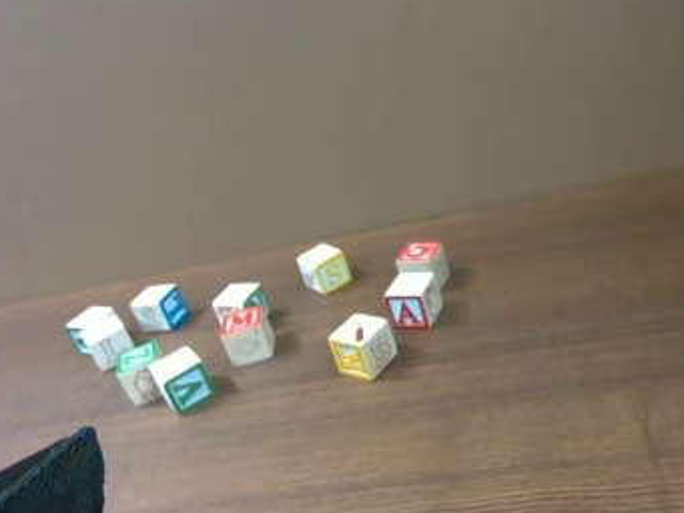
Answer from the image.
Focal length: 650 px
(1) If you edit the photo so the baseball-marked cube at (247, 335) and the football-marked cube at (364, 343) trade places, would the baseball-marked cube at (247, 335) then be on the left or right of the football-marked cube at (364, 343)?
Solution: right
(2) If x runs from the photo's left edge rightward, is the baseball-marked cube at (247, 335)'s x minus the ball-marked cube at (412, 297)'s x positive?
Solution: no
